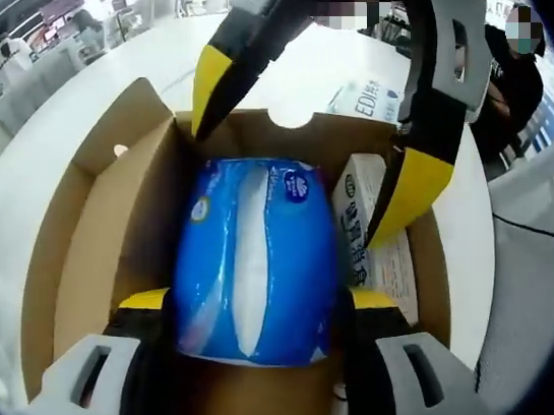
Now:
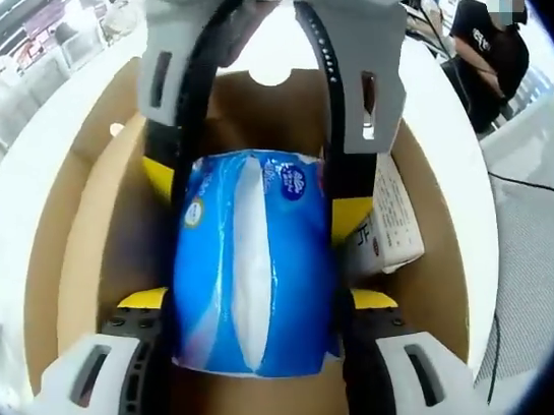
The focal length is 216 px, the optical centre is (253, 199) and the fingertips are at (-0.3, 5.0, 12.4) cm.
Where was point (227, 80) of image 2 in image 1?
[240, 118]
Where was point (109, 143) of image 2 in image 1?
[113, 162]
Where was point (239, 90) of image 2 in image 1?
[254, 128]
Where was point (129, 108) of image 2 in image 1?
[135, 130]
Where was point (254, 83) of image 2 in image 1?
[271, 124]
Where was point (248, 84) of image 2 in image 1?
[264, 124]
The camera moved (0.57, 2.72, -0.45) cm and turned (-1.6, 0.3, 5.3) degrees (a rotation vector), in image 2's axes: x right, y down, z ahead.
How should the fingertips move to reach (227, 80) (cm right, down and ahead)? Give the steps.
In image 1: (240, 118)
Lens distortion: too large to triangulate
Estimated depth ≈ 13.0 cm
Right of the camera ≈ -1.8 cm
Down from the camera ≈ -8.1 cm
From the fingertips = (right, down, depth) − fingertips = (-1.8, -8.1, 13.0) − (-0.3, 5.0, 12.4) = (-1.5, -13.1, 0.6) cm
Between the fingers? no
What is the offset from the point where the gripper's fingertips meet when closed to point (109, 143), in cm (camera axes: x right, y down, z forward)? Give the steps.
In image 1: (113, 162)
Lens distortion: too large to triangulate
Estimated depth ≈ 17.4 cm
Right of the camera ≈ -14.3 cm
Down from the camera ≈ -5.5 cm
From the fingertips = (right, down, depth) − fingertips = (-14.3, -5.5, 17.4) − (-0.3, 5.0, 12.4) = (-14.0, -10.5, 5.0) cm
Between the fingers? no
